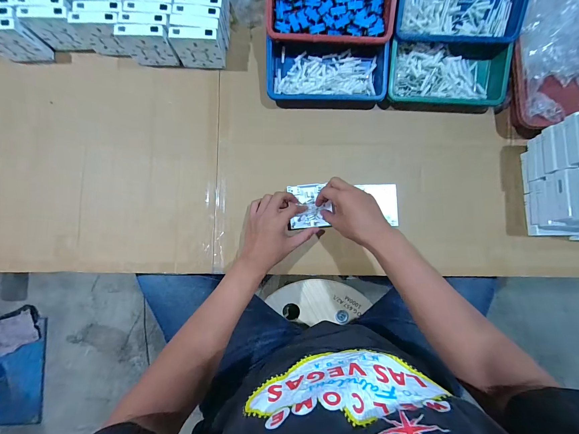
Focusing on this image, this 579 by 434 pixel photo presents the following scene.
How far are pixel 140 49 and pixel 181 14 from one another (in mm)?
104

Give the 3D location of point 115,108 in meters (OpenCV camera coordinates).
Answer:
(-0.354, -0.221, 0.548)

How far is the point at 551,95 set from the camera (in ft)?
1.810

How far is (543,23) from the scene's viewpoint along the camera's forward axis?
1.633 ft

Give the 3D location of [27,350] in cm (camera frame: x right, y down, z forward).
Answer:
(-115.5, 59.0, 118.5)

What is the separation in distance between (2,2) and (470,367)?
0.933 meters

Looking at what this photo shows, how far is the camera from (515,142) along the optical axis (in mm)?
550

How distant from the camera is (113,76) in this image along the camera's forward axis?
551mm

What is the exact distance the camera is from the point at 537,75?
0.520 meters

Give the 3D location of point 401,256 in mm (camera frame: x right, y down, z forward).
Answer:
(168, 59, 401)

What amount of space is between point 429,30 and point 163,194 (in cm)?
60.6

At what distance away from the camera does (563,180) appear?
0.453 metres

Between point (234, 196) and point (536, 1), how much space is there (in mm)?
672

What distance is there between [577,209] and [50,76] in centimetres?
99.7

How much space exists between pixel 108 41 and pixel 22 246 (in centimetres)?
42.8

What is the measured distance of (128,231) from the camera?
21.10 inches

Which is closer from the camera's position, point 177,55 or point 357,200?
point 357,200

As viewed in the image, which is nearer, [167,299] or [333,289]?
[167,299]

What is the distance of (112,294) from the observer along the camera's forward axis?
4.007 ft

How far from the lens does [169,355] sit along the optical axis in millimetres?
368
